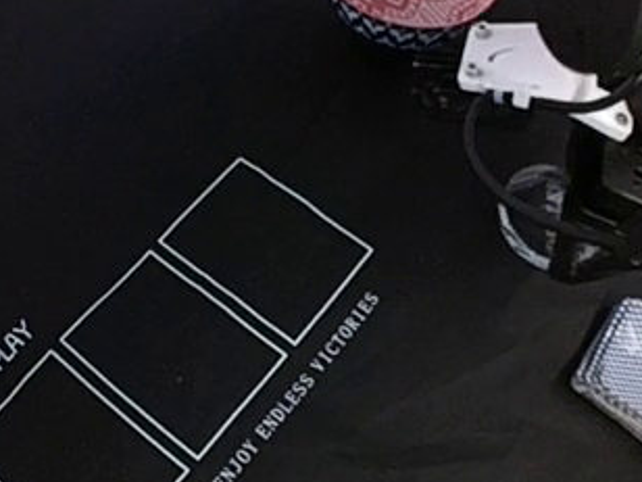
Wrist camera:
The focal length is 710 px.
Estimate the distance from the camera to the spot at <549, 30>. Roughly 0.210 metres.
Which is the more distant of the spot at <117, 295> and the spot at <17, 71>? The spot at <17, 71>.
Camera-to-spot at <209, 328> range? Roughly 0.363 metres.
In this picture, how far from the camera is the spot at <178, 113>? Roughly 0.421 metres.
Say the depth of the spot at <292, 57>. Roughly 0.449 metres.
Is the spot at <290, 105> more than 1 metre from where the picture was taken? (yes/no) No.
